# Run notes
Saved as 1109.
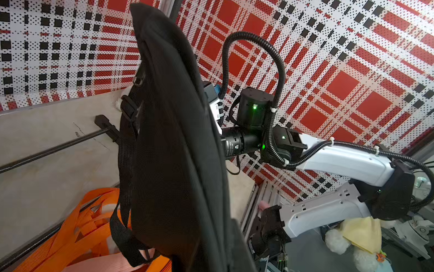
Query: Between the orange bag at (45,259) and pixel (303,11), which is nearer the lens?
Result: The orange bag at (45,259).
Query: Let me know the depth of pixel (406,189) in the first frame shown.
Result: 35.5 centimetres.
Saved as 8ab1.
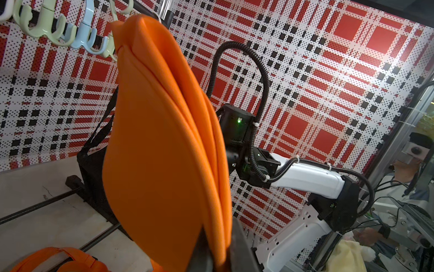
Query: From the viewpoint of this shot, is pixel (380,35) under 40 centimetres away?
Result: No.
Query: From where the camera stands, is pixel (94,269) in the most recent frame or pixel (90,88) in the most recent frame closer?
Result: Pixel (94,269) in the most recent frame.
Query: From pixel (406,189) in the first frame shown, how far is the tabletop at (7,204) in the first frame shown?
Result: 78.9 centimetres.
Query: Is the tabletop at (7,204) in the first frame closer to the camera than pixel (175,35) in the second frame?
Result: Yes.
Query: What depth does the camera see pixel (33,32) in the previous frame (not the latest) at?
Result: 48.8 centimetres.
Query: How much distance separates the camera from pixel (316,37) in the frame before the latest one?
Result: 59.3 centimetres.
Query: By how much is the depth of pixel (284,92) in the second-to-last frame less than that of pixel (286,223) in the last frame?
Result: 10.6 centimetres.
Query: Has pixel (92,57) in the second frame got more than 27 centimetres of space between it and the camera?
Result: Yes.
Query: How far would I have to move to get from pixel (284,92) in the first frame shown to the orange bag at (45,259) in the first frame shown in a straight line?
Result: 74.5 centimetres.
